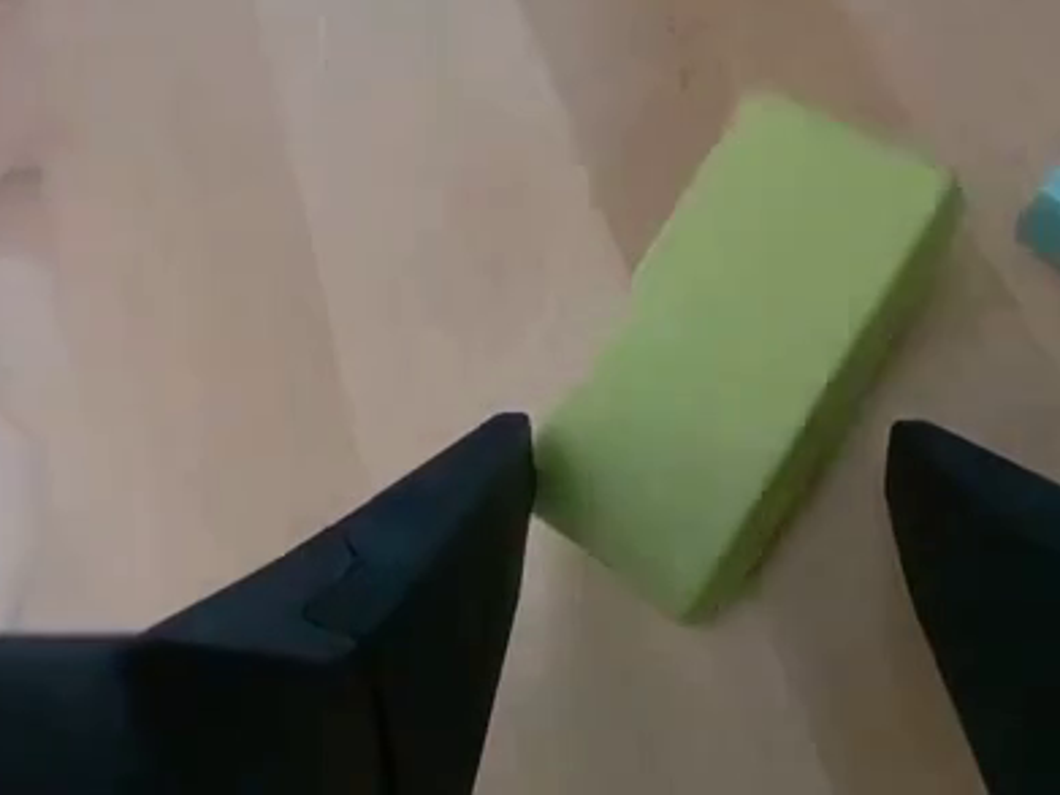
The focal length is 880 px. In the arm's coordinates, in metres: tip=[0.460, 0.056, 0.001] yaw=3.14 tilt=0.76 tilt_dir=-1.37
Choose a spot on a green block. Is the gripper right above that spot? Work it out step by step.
Green block: at (689, 440)
Going straight down, the gripper lands at: (719, 468)
Error right in the image: about -0.003 m
Error up in the image: about 0.002 m
Image right, in the arm's axes = (cos(yaw), sin(yaw)) = (cos(3.14), sin(3.14)) = (-1.000, 0.002)
Image up, in the arm's axes = (-sin(yaw), cos(yaw)) = (-0.002, -1.000)
Move = error right * image right + error up * image up = -0.003 * (-1.000, 0.002) + 0.002 * (-0.002, -1.000) = (0.003, -0.002) m
New position = tip + move = (0.460, 0.056) + (0.003, -0.002) = (0.463, 0.054) m
Length of the move = sqrt(0.003^2 + (-0.002)^2) = 0.004 m
Lined up (within 0.02 m)? 0.004 < 0.02, so yes
